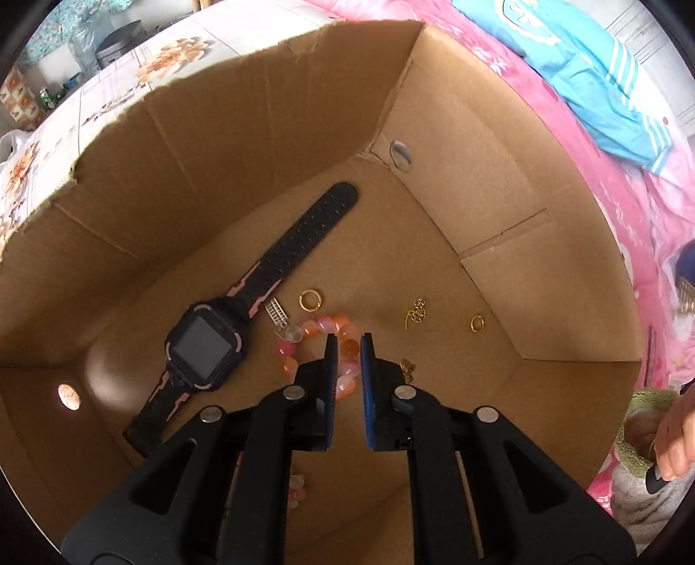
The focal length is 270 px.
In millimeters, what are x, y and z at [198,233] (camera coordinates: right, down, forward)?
(-86, -24, 133)

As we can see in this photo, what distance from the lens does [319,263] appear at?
16.2 centimetres

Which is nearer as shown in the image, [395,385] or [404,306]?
[395,385]

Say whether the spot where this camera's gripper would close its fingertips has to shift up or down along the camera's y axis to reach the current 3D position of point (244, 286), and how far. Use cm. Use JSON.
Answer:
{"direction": "up", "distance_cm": 2.9}

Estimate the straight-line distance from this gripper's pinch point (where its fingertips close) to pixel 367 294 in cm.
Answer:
4.3

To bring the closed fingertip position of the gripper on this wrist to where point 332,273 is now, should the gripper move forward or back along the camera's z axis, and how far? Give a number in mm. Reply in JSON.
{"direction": "forward", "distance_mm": 32}

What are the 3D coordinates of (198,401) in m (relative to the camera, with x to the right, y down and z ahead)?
(-0.091, 0.075, 0.129)

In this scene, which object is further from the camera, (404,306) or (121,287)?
(404,306)

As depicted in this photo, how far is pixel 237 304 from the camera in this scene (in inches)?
5.51

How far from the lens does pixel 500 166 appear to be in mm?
110

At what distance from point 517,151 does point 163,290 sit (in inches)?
8.29

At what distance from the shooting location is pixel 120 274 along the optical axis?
101mm

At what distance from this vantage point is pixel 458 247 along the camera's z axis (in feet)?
0.59

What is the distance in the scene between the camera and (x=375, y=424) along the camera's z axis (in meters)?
0.07

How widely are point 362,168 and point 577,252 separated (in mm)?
151

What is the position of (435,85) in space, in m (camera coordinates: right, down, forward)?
(0.044, -0.099, 0.107)

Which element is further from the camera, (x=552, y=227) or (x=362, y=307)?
(x=362, y=307)

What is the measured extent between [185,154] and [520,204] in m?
0.15

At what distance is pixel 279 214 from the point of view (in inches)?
6.43

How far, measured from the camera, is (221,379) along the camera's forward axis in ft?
0.42

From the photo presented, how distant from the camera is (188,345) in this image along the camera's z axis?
12.4 cm

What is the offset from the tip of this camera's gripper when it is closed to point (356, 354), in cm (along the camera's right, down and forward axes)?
(0.4, 1.2, 2.3)

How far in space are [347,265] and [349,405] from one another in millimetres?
87

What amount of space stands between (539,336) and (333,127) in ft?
0.63

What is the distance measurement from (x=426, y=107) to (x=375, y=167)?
0.07 m

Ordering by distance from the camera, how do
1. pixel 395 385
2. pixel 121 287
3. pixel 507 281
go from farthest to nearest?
pixel 507 281, pixel 121 287, pixel 395 385

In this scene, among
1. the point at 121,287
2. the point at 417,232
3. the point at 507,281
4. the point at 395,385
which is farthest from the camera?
the point at 417,232
